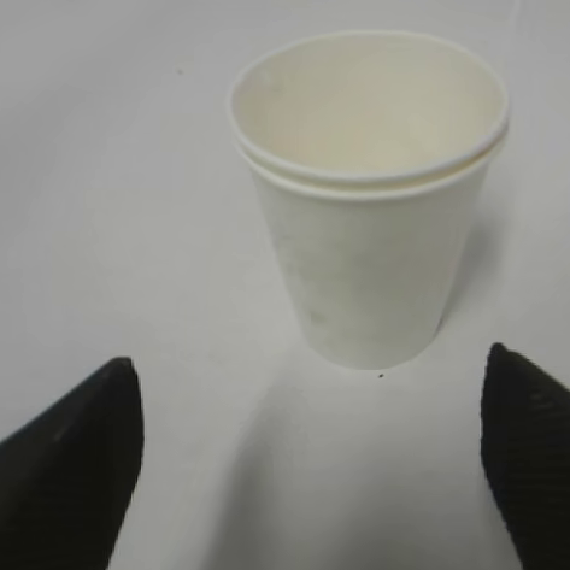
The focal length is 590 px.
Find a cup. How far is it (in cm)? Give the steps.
Pixel: (369, 133)
Endpoints: (341, 33), (441, 315)
Size in pixels = √((441 − 341)² + (315 − 33)²) = 299 px
Physical size ≈ 9.5 cm
Depth = focal length × physical size / size in pixels = 590 × 9.5 / 299 = 18.7 cm
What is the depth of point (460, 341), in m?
0.204
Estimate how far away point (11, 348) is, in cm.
21.8
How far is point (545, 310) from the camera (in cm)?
21.1
